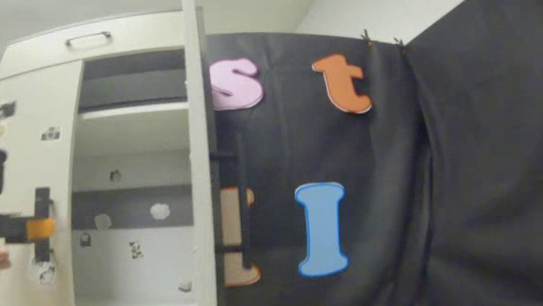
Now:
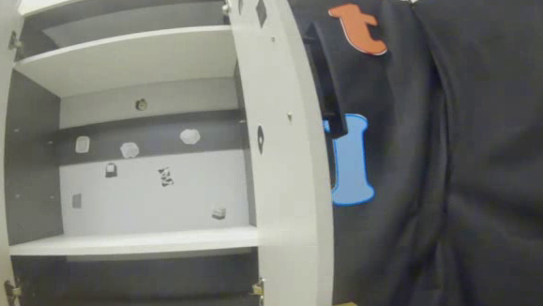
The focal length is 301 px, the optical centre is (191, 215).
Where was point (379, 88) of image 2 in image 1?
[360, 150]
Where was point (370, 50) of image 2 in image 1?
[353, 107]
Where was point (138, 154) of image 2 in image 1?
[110, 226]
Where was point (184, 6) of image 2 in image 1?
[153, 74]
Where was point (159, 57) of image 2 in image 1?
[128, 133]
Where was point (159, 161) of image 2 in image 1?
[131, 234]
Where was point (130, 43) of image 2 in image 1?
[97, 122]
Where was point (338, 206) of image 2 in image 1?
[307, 275]
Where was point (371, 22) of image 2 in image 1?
[357, 75]
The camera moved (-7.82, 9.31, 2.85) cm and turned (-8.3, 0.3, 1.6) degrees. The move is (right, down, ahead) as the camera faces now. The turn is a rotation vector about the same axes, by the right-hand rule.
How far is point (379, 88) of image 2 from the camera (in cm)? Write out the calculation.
In image 1: (360, 150)
Lens distortion: too large to triangulate
Depth ~ 67.1 cm
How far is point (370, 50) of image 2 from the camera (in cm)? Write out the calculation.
In image 1: (353, 107)
Lens distortion: too large to triangulate
Depth ~ 66.3 cm
